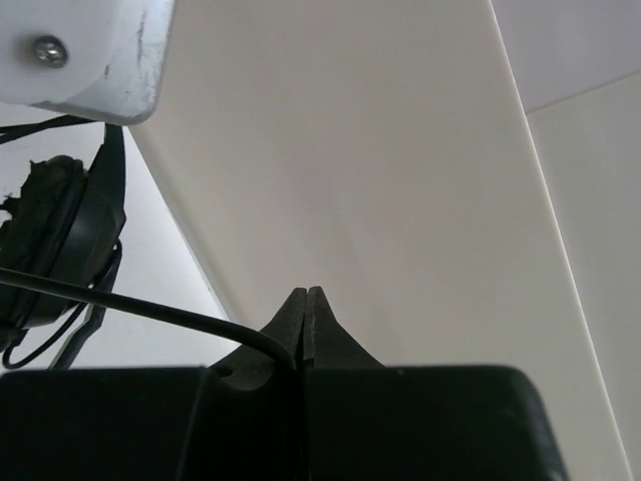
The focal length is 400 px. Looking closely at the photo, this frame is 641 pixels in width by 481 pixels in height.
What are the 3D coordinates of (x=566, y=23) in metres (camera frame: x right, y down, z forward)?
(0.250, -0.225, 0.401)

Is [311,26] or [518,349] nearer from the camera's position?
[311,26]

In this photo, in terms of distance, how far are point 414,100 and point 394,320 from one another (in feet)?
1.043

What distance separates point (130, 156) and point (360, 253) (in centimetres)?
39.8

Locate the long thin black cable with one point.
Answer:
[150, 306]

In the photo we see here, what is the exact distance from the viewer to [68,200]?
0.688ft

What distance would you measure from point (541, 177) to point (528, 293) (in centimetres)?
15.3

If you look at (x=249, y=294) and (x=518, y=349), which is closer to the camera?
(x=518, y=349)

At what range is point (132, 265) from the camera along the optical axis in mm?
593

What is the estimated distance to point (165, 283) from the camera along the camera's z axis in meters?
0.633

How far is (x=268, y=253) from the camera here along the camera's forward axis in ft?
2.132

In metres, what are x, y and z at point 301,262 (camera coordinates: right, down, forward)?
(-0.032, 0.030, 0.630)

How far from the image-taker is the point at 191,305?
666mm

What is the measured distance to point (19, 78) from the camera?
0.062m

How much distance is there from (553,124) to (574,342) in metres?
0.286

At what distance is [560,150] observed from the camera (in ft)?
1.464

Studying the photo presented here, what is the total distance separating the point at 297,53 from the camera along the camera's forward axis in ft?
1.641

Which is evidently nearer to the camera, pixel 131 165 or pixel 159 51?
pixel 159 51
